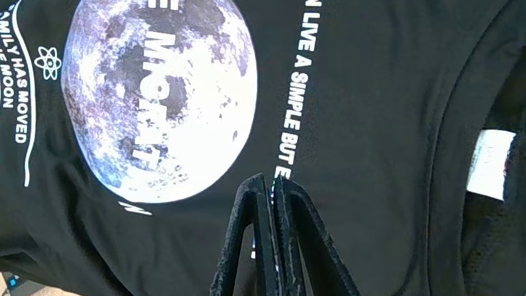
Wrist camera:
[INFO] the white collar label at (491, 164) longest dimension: 2.7 cm
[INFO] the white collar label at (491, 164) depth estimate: 17.1 cm
